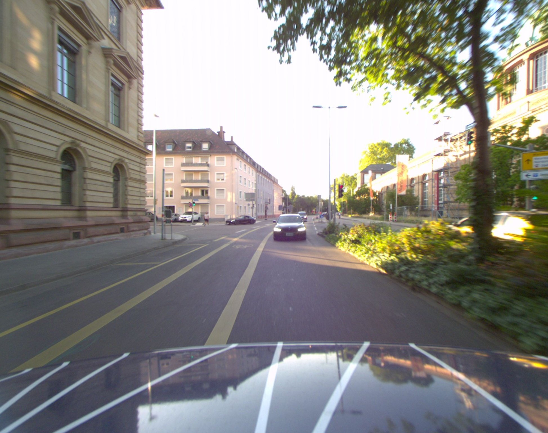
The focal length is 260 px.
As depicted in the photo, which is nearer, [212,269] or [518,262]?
[518,262]

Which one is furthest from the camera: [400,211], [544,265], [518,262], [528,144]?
[400,211]

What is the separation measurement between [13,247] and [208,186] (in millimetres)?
33699

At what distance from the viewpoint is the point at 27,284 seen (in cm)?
639

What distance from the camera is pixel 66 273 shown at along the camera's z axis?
756 cm

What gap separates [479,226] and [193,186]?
1638 inches

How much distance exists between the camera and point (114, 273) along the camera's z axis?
313 inches

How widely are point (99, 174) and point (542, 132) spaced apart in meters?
30.9

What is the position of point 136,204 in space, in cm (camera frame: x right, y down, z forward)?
(-857, -78, 1631)

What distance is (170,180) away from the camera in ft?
143

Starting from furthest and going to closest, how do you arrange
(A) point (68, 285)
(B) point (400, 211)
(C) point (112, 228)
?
(B) point (400, 211), (C) point (112, 228), (A) point (68, 285)

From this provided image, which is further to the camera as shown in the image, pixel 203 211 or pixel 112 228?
pixel 203 211

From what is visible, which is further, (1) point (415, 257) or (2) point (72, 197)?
(2) point (72, 197)

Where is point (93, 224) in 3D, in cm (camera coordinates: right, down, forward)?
(-845, 35, 1226)

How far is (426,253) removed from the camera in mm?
5727

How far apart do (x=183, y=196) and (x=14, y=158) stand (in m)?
34.8

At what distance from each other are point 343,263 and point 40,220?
11026 mm

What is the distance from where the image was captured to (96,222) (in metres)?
12.5

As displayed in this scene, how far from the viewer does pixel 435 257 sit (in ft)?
17.5

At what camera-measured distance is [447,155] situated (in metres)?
31.3

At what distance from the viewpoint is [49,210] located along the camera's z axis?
9986 mm

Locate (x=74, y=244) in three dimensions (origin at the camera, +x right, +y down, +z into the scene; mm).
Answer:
(-8492, 1182, 11195)

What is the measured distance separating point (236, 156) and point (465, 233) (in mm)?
40645
